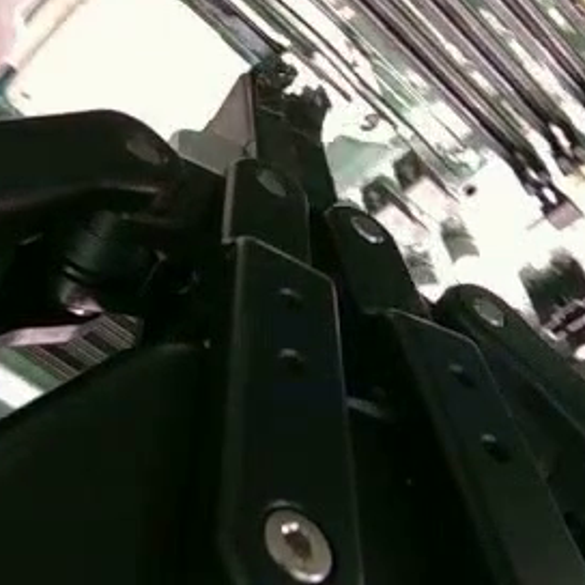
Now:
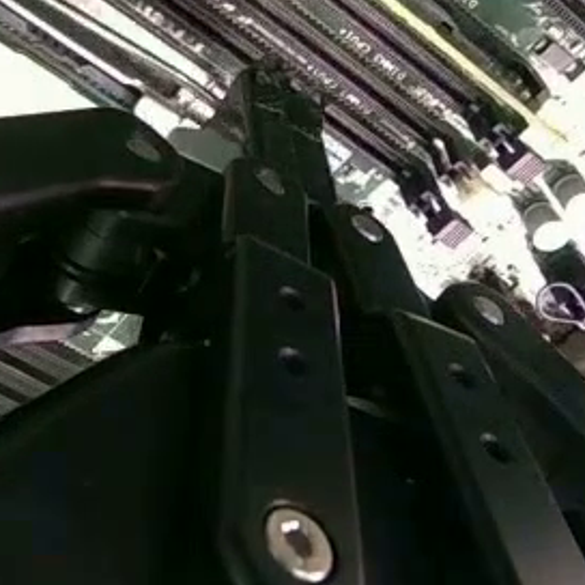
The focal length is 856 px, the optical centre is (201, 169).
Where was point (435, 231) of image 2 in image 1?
[547, 212]
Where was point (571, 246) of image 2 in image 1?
out of view
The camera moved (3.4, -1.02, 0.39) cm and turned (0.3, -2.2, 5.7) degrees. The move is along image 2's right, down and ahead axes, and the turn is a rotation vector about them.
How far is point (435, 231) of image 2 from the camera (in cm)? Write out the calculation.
Match in image 1: (547, 212)
Lens distortion: small
With the camera's turn undone = (547, 212) rotated by (-0.3, 2.2, -5.7) degrees = (589, 180)
Shift in x = 589 - 435 = 154 px
Pixels from centre = 589 - 201 = 388 px
Depth = (focal length · move right - pixels from centre · move ahead) / shift = (856 · 3.4 - 388 · 0.39) / 154 = (2910.4 - 151.32) / 154 = 2759.08 / 154 = 17.9 cm
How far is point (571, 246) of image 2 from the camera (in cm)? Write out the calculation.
Match in image 1: out of view, so can't triangulate
Estimated depth ≈ 20.1 cm
